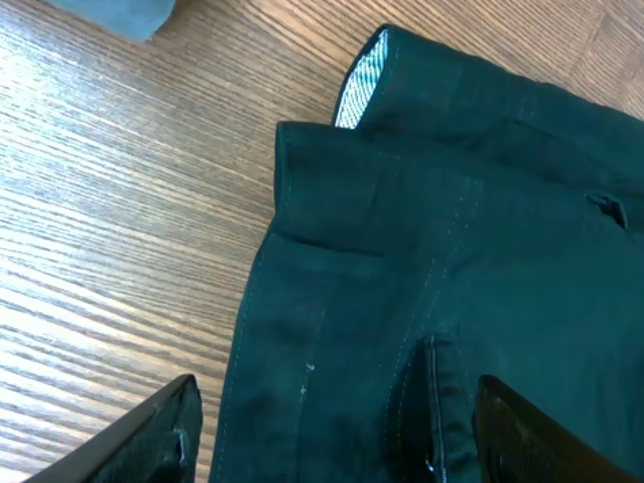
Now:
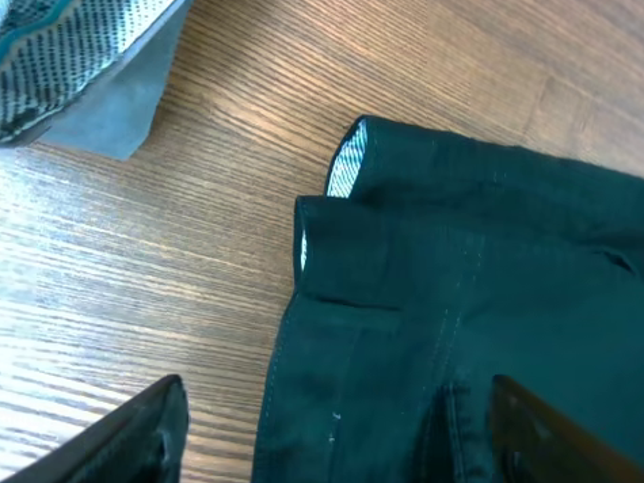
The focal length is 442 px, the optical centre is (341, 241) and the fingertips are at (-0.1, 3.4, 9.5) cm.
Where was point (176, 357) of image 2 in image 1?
[182, 271]
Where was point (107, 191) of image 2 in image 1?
[120, 80]
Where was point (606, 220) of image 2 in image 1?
[631, 176]
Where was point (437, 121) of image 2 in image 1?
[481, 49]
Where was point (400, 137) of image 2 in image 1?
[424, 58]
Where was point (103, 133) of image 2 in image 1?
[118, 9]
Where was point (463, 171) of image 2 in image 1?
[487, 105]
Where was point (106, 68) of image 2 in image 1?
out of view
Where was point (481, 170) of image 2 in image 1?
[508, 105]
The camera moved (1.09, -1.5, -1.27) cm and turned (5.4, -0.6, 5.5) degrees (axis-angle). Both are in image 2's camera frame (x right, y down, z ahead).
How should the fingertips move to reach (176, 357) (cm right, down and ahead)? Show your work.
In image 1: (182, 271)
Lens distortion: small
Corrected for the turn = (182, 271) rotated by (-5.4, 0.6, -5.5) degrees = (191, 328)
Shift in y = 328 - 357 = -29 px
Pixels from centre = 328 - 241 = 87 px
Depth = (focal length × move down - pixels from centre × move ahead) / shift = (442 × (-1.5) - 87 × (-1.27)) / (-29) = (-663 - (-110.49)) / (-29) = -552.51 / (-29) = 19.1 cm
Right of the camera = (x - centre x) × depth / focal length = (176 - 341) × 19.1 / 442 = -7.1 cm
Down from the camera = (y - centre y) × depth / focal length = (357 - 241) × 19.1 / 442 = 5.0 cm
Offset = (right, down, depth) - fingertips = (-7.1, 5.0, 19.1) - (-0.1, 3.4, 9.5) = (-7.0, 1.6, 9.6) cm
Between the fingers? no
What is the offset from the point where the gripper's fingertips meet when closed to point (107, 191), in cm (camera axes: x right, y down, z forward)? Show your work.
In image 1: (120, 80)
Lens distortion: small
Corrected for the turn = (120, 80) rotated by (-5.4, 0.6, -5.5) degrees = (120, 147)
Shift in y = 147 - 191 = -44 px
Pixels from centre = 147 - 241 = -94 px
Depth = (focal length × move down - pixels from centre × move ahead) / shift = (442 × (-1.5) - (-94) × (-1.27)) / (-44) = (-663 - 119.38) / (-44) = -782.38 / (-44) = 17.8 cm
Right of the camera = (x - centre x) × depth / focal length = (107 - 341) × 17.8 / 442 = -9.4 cm
Down from the camera = (y - centre y) × depth / focal length = (191 - 241) × 17.8 / 442 = -2.0 cm
Offset = (right, down, depth) - fingertips = (-9.4, -2.0, 17.8) - (-0.1, 3.4, 9.5) = (-9.3, -5.4, 8.3) cm
Between the fingers? no
